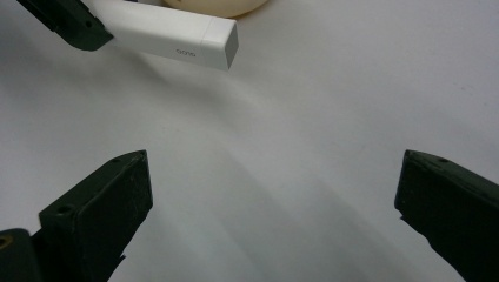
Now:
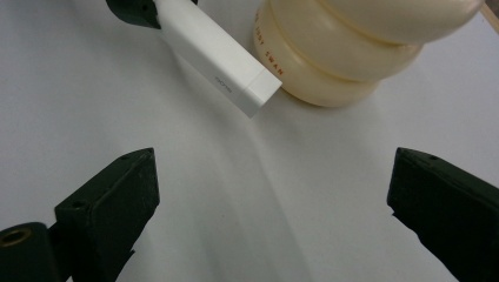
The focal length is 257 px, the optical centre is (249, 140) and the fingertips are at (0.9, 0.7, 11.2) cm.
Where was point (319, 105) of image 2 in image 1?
[249, 11]
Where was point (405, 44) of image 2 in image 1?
out of view
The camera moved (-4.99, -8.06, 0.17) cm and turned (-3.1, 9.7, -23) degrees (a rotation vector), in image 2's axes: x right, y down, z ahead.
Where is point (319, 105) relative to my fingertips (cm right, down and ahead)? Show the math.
In image 1: (249, 11)
Lens distortion: small
Corrected for the turn = (249, 11) rotated by (3.1, -9.7, 23) degrees = (261, -4)
Shift in y = -4 − 105 = -109 px
Pixels from centre = -4 − 140 = -144 px
Depth = (focal length × move down − pixels from centre × move ahead) / shift = (257 × (-8.06) − (-144) × 0.17) / (-109) = (-2071.42 − (-24.48)) / (-109) = -2046.94 / (-109) = 18.8 cm
Right of the camera = (x − centre x) × depth / focal length = (319 − 249) × 18.8 / 257 = 5.1 cm
Down from the camera = (y − centre y) × depth / focal length = (105 − 140) × 18.8 / 257 = -2.6 cm
From the fingertips = (right, down, depth) − fingertips = (5.1, -2.6, 18.8) − (0.9, 0.7, 11.2) = (4.2, -3.3, 7.6) cm
Is that point where the fingertips would close? no
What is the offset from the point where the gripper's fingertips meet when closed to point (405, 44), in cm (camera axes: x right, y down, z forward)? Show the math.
In image 1: out of view, so can't triangulate
Depth ≈ 13.0 cm
Right of the camera ≈ 8.0 cm
Down from the camera ≈ -5.0 cm
From the fingertips = (right, down, depth) − fingertips = (8.0, -5.0, 13.0) − (0.9, 0.7, 11.2) = (7.1, -5.7, 1.8) cm
Is that point where the fingertips would close? no
